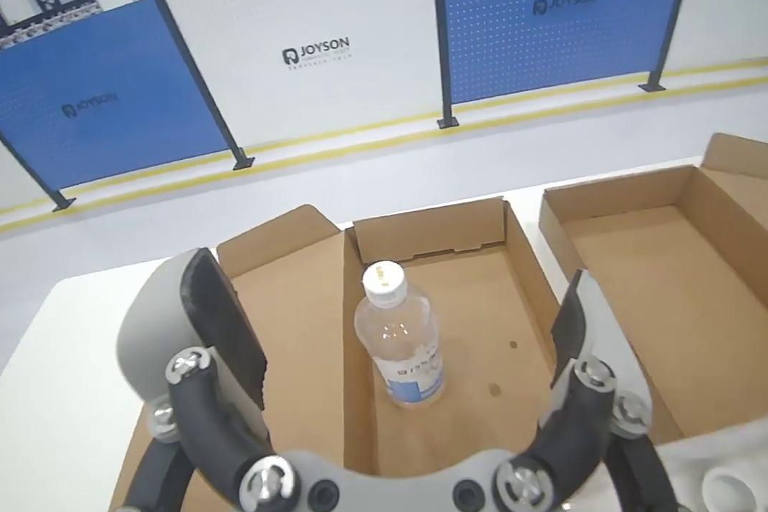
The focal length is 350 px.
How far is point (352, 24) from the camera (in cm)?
196.3
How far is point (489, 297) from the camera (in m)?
0.43
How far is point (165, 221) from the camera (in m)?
2.10
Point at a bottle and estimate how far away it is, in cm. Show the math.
Location: (406, 353)
Edge pixels: (367, 350), (435, 313)
Size in the image = sqrt((435 - 367)^2 + (350 - 313)^2) = 77 px
Real size: about 6.2 cm
Depth = focal length * real size / size in the image = 350 * 6.2 / 77 = 28.2 cm
